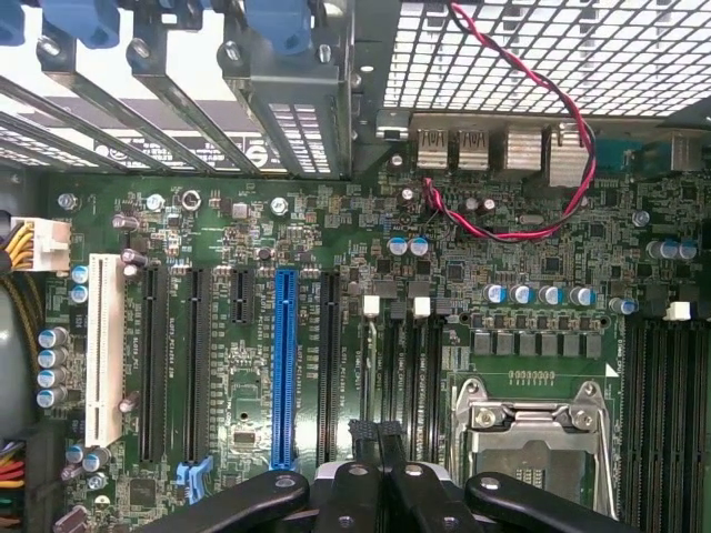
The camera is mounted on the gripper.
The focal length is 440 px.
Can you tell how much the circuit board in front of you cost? No, I can't tell its price from a photo.
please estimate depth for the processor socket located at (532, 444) 20.7 cm
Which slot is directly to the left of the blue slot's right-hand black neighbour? The blue slot
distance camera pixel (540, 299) 20.9 cm
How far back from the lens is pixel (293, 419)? 20.6 cm
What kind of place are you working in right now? I'm working inside an open metal computer case.
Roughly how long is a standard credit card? A standard credit card is about 8.6 centimetres long.
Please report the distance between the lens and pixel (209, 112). 12.6 cm
